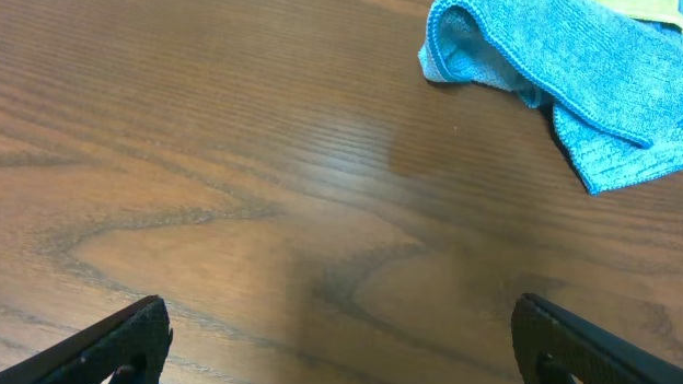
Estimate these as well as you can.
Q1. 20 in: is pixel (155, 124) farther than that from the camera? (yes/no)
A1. No.

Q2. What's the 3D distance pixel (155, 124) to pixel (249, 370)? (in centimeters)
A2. distance from pixel (155, 124) to pixel (249, 370) is roughly 14.6 cm

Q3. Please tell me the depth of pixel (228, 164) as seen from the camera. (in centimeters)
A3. Pixel (228, 164) has a depth from the camera of 20.0 cm.

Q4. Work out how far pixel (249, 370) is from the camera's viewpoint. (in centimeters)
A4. In camera coordinates, pixel (249, 370) has a depth of 15.9 cm.

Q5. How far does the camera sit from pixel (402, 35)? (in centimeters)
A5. The camera sees pixel (402, 35) at a depth of 26.1 cm.

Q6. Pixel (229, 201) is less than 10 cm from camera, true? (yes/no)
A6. No.

